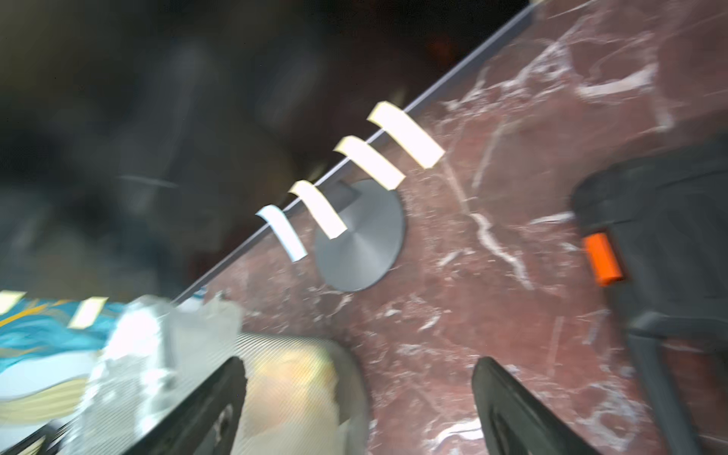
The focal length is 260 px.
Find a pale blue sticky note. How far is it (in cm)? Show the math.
Position in the image: (271, 214)
Edge pixels: (264, 206), (303, 256)
Size in pixels = sqrt((303 - 264)^2 + (256 - 206)^2) = 63 px
Real size ≈ 7.3 cm
Distance from the camera = focal length * real size / size in pixels = 260 * 7.3 / 63 = 30.1 cm
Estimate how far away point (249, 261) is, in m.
0.683
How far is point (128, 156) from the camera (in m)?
0.210
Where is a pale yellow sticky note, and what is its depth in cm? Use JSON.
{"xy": [89, 308], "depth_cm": 38.1}
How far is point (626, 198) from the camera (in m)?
0.208
